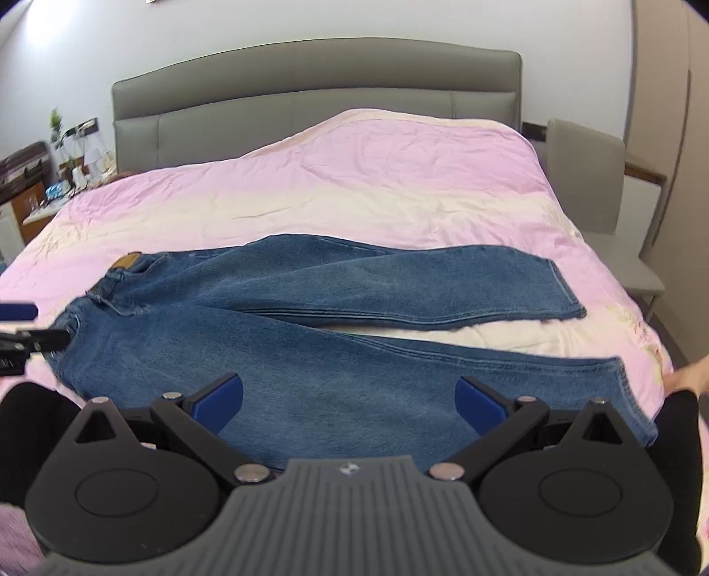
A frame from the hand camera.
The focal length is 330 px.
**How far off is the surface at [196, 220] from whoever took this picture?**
28.9 in.

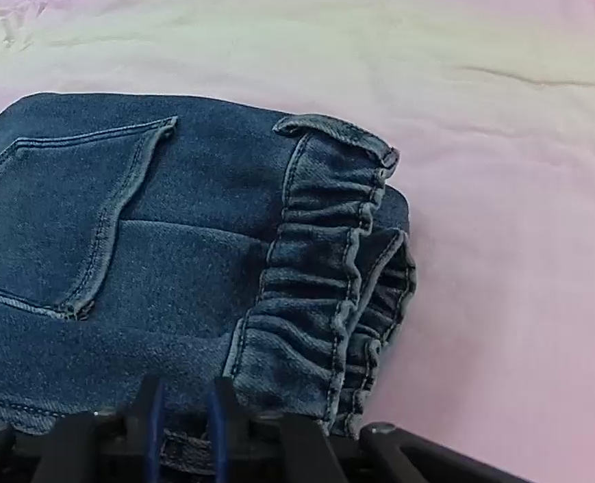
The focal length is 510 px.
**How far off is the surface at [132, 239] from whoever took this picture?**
7.5 in.

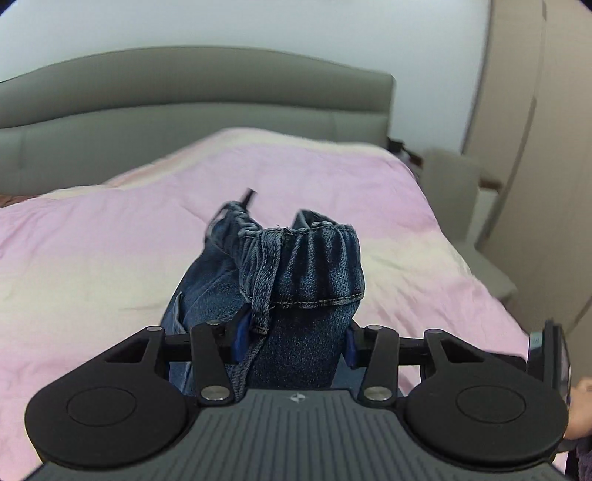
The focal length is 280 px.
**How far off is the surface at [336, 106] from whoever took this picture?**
40.0 in.

